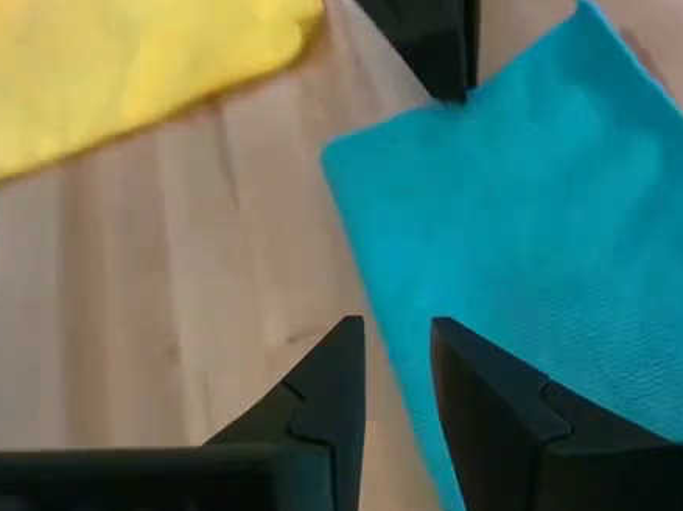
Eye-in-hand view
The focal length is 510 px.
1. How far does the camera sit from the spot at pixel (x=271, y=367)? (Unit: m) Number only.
0.229
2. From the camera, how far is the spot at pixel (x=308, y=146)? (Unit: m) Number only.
0.263
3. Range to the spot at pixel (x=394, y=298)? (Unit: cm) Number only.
21.4
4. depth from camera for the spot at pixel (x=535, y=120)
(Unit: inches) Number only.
8.4
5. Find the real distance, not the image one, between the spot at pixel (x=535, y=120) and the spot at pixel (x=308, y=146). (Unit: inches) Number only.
4.4
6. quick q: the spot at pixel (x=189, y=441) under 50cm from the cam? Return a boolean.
true
